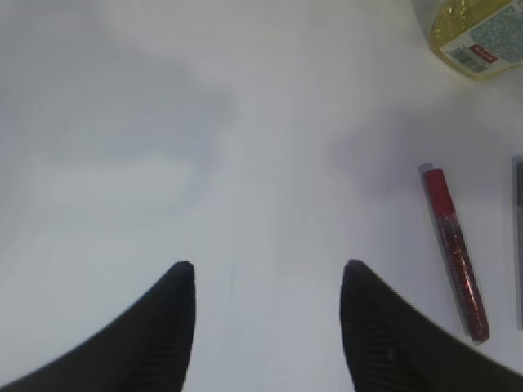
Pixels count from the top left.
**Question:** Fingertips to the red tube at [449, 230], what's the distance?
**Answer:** approx. 20.9 centimetres

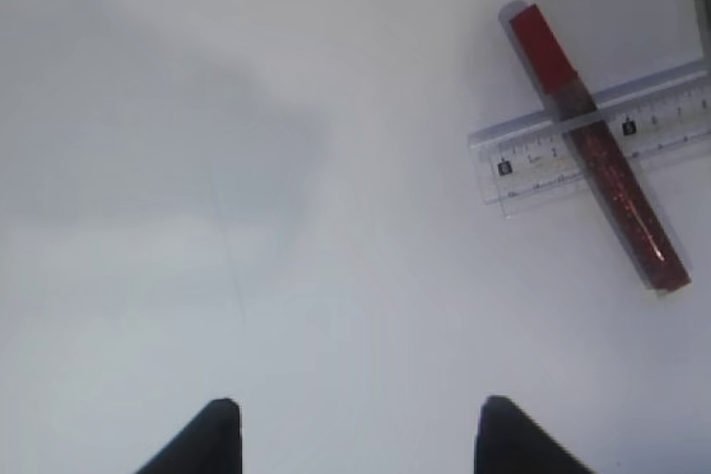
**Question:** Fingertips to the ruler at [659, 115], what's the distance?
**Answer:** approx. 20.0 centimetres

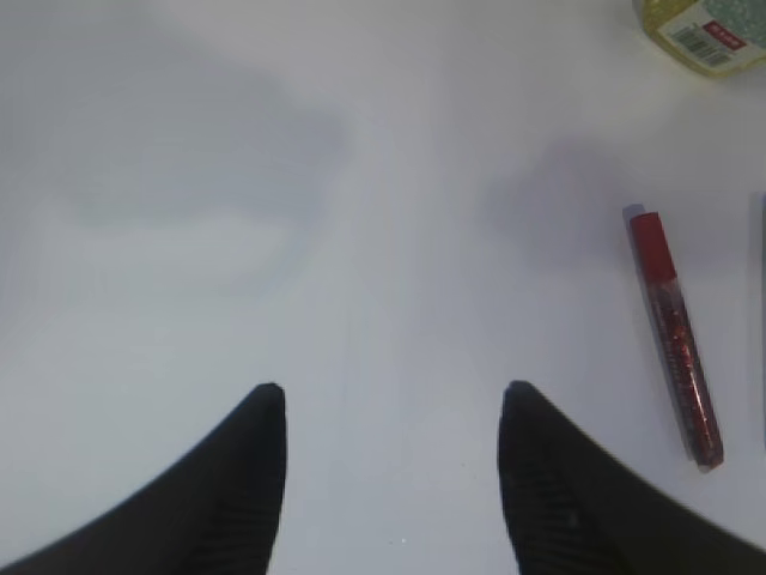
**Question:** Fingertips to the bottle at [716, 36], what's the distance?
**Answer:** approx. 23.6 centimetres

